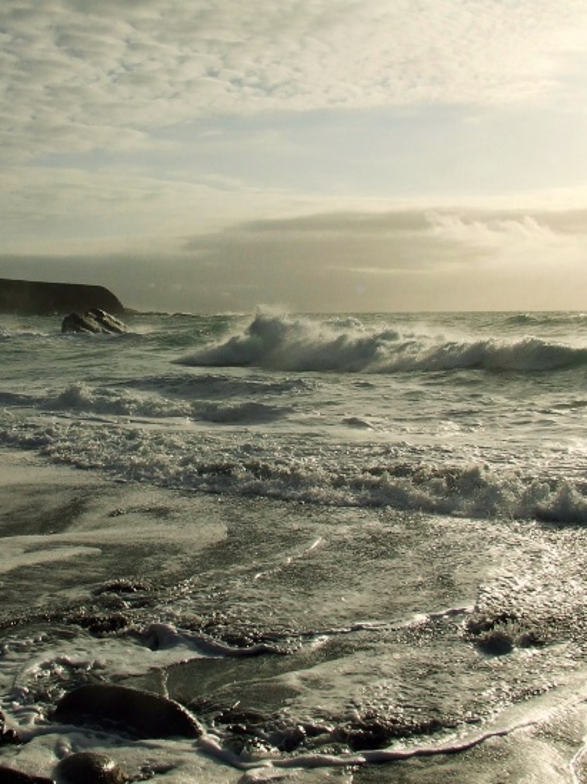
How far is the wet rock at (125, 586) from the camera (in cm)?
500.4
